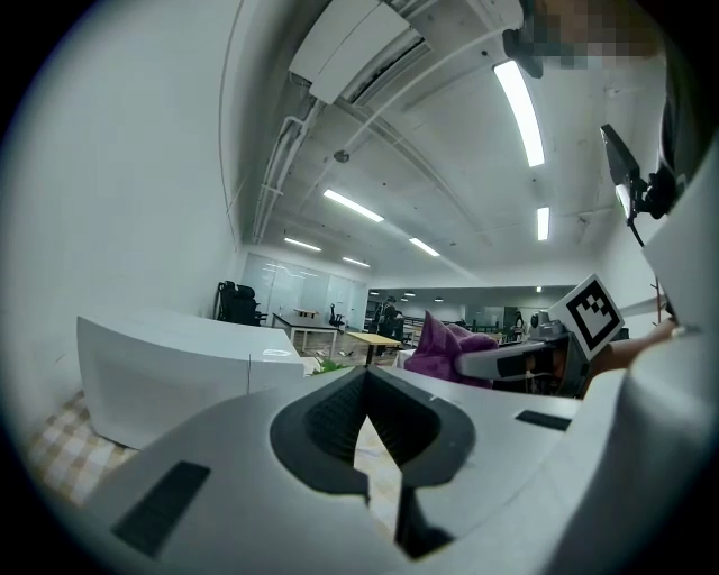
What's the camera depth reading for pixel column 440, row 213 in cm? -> about 350 cm
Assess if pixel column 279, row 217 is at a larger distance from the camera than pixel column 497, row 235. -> yes
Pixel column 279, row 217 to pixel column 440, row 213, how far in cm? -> about 473 cm
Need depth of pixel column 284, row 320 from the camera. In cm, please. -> about 244 cm
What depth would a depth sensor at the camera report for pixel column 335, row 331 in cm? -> about 263 cm
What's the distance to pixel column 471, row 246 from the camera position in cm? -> about 431 cm
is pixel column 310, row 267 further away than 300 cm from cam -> yes
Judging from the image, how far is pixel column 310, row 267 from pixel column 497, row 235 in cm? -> about 555 cm
